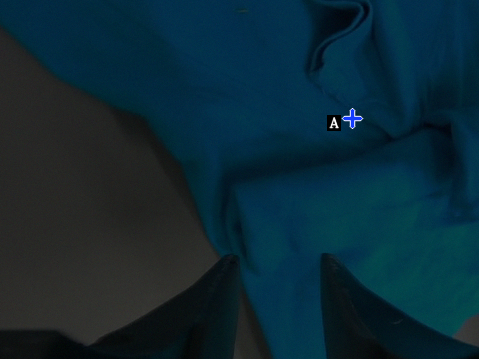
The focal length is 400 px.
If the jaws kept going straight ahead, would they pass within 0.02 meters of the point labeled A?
No
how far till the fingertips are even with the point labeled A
~0.076 meters
